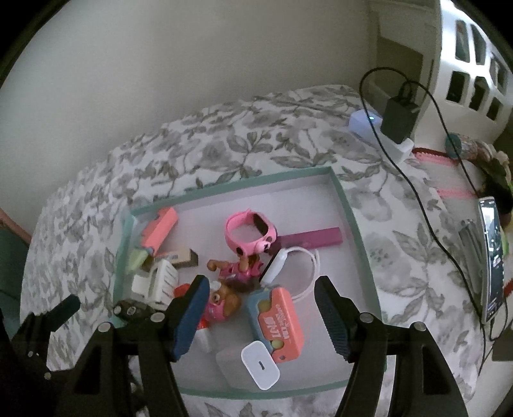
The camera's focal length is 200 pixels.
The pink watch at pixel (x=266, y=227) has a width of 49 mm.
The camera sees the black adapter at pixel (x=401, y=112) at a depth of 184 mm.
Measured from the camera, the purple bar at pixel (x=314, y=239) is 202 mm away.
